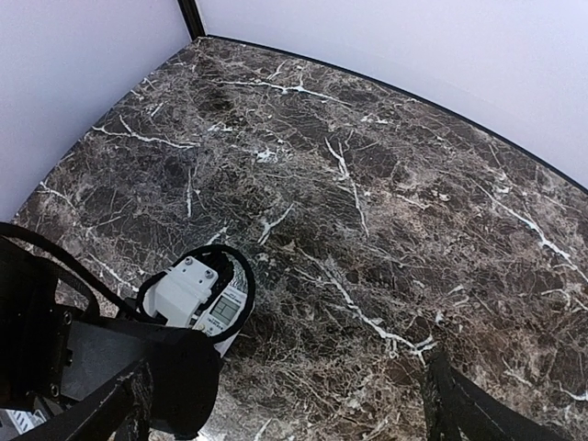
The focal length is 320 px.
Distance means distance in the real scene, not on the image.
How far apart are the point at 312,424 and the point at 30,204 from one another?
625 mm

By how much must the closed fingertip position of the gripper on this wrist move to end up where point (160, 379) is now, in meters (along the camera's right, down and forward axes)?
(-0.052, 0.013, 0.018)

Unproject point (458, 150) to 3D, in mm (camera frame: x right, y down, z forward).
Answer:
(268, -110, 428)

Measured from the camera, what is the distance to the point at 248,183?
0.438 metres

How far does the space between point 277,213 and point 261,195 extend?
1.47 inches

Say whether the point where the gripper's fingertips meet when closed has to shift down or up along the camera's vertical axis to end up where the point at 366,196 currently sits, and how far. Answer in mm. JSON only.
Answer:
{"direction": "up", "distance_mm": 85}

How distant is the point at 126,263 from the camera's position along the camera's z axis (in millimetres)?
400

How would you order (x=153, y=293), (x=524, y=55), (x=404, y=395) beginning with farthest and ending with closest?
(x=524, y=55)
(x=404, y=395)
(x=153, y=293)

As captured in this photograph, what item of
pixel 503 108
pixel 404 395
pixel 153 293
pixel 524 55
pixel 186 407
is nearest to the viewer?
pixel 186 407

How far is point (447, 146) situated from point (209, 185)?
0.366m

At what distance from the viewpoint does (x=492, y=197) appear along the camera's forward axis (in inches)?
15.13

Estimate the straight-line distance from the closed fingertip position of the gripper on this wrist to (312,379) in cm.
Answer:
24.8

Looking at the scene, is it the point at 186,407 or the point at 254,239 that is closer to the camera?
the point at 186,407

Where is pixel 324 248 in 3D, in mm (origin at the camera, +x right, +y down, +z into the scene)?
(48, 33, 380)

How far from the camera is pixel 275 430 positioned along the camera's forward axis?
0.938 feet

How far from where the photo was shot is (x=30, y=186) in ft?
1.725

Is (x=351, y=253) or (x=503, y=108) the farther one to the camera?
(x=503, y=108)

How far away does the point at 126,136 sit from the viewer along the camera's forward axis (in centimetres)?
52.7

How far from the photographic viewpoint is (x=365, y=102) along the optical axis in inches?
19.41

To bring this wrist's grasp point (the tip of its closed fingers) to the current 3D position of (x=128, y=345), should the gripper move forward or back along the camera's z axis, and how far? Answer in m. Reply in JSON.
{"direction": "forward", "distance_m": 0.019}

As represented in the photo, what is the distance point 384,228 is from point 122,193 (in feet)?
1.307

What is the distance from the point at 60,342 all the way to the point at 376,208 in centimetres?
36.9

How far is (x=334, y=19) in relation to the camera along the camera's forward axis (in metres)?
0.487

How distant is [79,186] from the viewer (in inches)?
19.06

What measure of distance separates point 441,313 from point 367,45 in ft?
1.505

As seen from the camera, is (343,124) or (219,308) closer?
(219,308)

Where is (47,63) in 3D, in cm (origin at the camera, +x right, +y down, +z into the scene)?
(-47.2, -31.2, 44.5)
